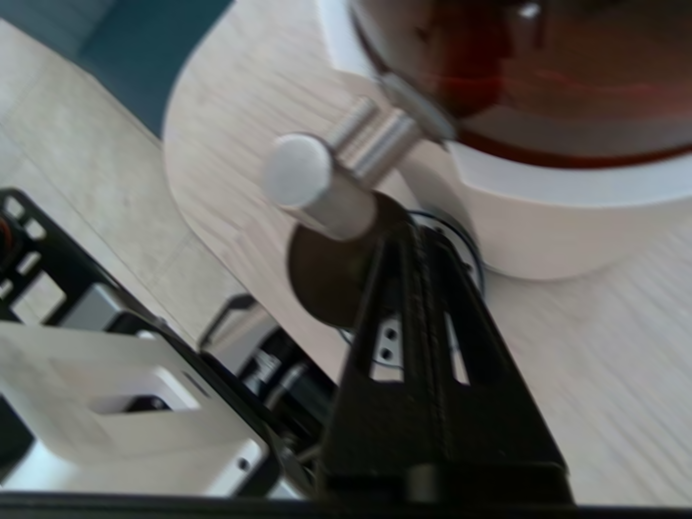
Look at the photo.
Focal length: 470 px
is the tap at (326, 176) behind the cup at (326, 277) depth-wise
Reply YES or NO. NO
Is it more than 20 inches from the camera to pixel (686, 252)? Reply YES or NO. NO
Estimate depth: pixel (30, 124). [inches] 64.5 inches
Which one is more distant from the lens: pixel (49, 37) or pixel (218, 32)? pixel (49, 37)
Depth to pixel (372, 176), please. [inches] 6.2 inches
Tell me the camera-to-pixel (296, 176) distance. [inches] 5.7 inches
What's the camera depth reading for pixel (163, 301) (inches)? 53.1 inches
